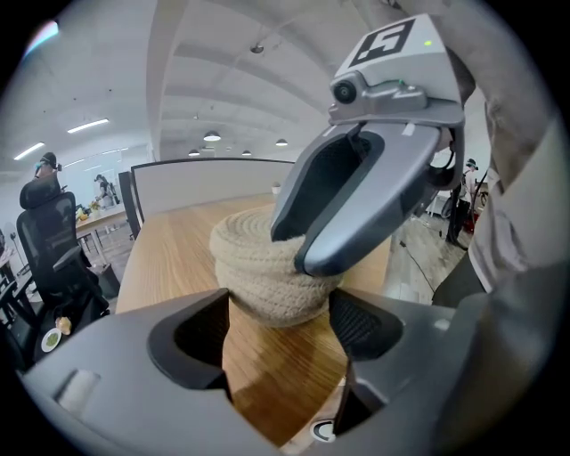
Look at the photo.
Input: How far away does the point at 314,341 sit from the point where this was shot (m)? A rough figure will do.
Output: 0.09 m.
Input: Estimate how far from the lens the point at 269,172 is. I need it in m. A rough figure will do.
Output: 0.98 m.
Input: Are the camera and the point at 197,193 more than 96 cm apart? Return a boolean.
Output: False
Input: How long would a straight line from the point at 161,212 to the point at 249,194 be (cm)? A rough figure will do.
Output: 55 cm.
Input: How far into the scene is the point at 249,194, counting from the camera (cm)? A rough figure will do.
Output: 90 cm.
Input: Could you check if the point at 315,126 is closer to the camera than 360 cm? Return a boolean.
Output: False
